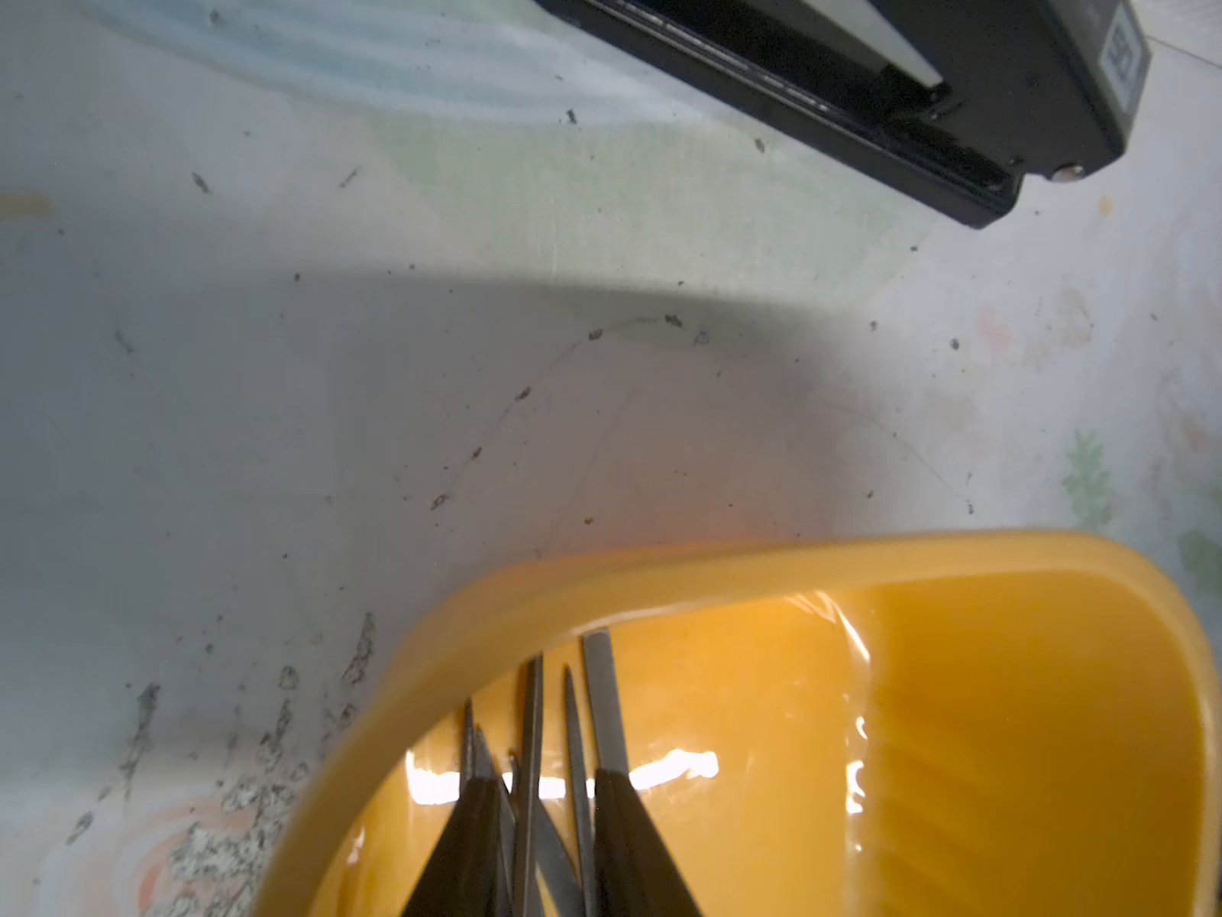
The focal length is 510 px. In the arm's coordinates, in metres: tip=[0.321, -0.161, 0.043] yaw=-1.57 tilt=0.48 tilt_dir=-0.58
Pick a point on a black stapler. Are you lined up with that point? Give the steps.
Black stapler: pixel (940, 95)
Going straight down, the gripper lands at: (513, 707)
Error right in the image ≈ 0.096 m
Error up in the image ≈ 0.134 m
Image right, in the arm's axes = (cos(yaw), sin(yaw)) = (cos(-1.57), sin(-1.57)) = (0.001, -1.000)
Image up, in the arm's axes = (-sin(yaw), cos(yaw)) = (1.000, 0.001)
Move = error right · image right + error up · image up = 0.096 · (0.001, -1.000) + 0.134 · (1.000, 0.001) = (0.134, -0.096) m
Goal = tip + move = (0.321, -0.161) + (0.134, -0.096) = (0.455, -0.257) m
Distance to move = √(0.134² + (-0.096)²) = 0.165 m
Lined up (within 0.02 m)? 0.165 ≥ 0.02, so no
